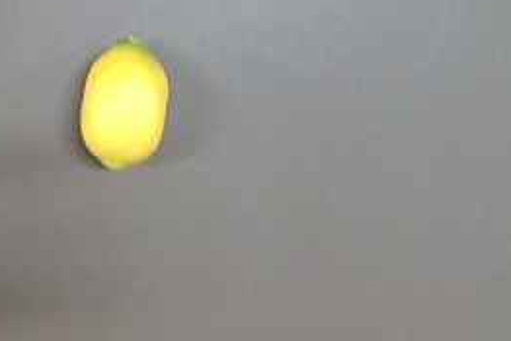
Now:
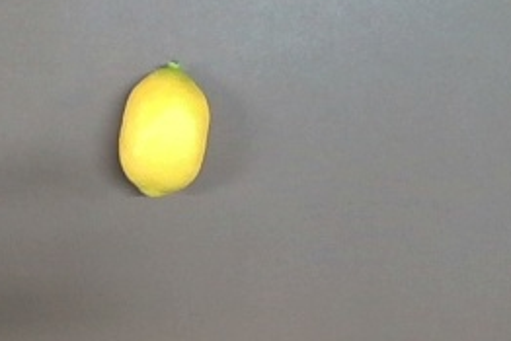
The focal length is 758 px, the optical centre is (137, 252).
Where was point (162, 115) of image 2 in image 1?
[122, 89]
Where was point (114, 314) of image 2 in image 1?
[77, 285]
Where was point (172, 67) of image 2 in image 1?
[132, 41]
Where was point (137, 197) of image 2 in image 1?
[99, 170]
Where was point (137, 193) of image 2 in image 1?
[99, 166]
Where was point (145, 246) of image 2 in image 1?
[107, 218]
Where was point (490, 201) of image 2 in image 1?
[440, 172]
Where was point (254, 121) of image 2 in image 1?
[212, 95]
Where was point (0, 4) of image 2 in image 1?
out of view
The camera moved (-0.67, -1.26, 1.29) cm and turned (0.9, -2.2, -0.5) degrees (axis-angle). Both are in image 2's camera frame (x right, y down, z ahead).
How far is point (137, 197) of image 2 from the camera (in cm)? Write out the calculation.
Same point in image 1: (99, 170)
Lens distortion: small
Without the rotation = (99, 170) rotated by (-0.9, 2.2, 0.5) degrees = (129, 182)
Parallax in y = 182 - 197 = -15 px
Pixels from centre = 182 - 252 = -70 px
Depth = (focal length · move down - pixels from centre · move ahead) / parallax = (758 · (-1.26) - (-70) · 1.29) / (-15) = (-955.08 - (-90.3)) / (-15) = -864.78 / (-15) = 57.7 cm
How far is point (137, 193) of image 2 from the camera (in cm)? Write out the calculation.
Same point in image 1: (99, 166)
Lens distortion: small
Without the rotation = (99, 166) rotated by (-0.9, 2.2, 0.5) degrees = (129, 178)
Parallax in y = 178 - 193 = -15 px
Pixels from centre = 178 - 252 = -74 px
Depth = (focal length · move down - pixels from centre · move ahead) / parallax = (758 · (-1.26) - (-74) · 1.29) / (-15) = (-955.08 - (-95.46)) / (-15) = -859.62 / (-15) = 57.3 cm
